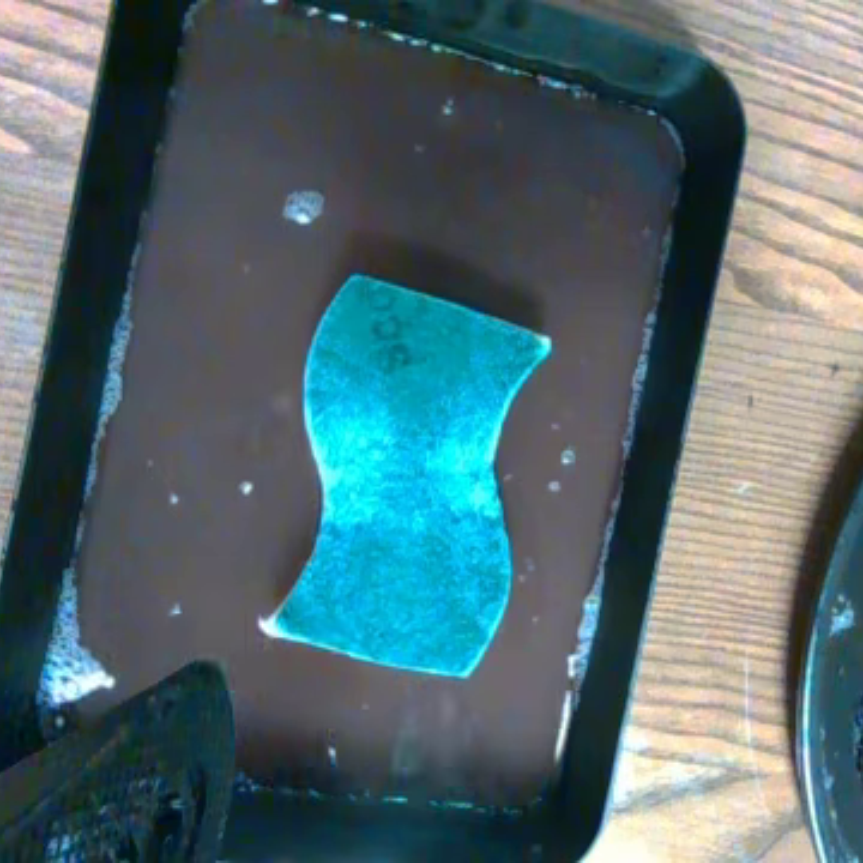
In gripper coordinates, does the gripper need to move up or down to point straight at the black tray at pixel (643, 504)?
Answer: Shift down.
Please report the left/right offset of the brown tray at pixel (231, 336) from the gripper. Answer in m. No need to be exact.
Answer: 0.10 meters left, more or less.
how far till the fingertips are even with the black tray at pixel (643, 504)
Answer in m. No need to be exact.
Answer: About 0.16 meters.
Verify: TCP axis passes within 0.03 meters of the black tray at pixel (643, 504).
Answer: no
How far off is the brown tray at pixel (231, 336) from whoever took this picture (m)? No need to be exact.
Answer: 0.25 meters.
